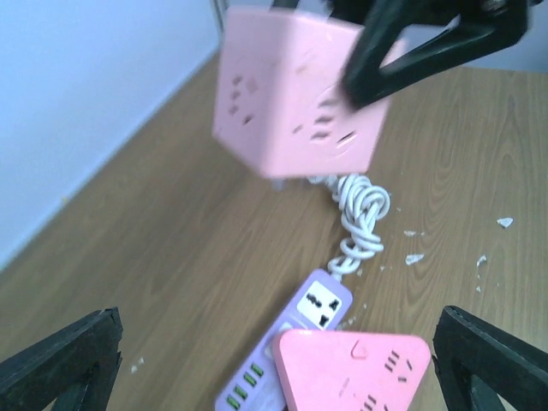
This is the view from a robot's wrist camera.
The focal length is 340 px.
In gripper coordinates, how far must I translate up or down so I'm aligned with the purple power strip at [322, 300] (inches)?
For the arm to point straight at the purple power strip at [322, 300], its up/down shift in the tool frame is 5.8 inches down.
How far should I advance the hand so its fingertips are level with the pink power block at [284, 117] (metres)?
In the pointing direction, the distance still to close between the jaws and the pink power block at [284, 117] is 0.054 metres.
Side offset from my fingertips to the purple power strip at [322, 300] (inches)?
The left/right displacement of the purple power strip at [322, 300] relative to the tool tip is 1.8 inches to the right.
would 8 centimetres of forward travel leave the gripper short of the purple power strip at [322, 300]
yes
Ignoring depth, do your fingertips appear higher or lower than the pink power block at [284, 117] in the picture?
In the picture, the fingertips appear lower than the pink power block at [284, 117].
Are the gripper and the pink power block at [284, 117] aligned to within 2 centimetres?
no
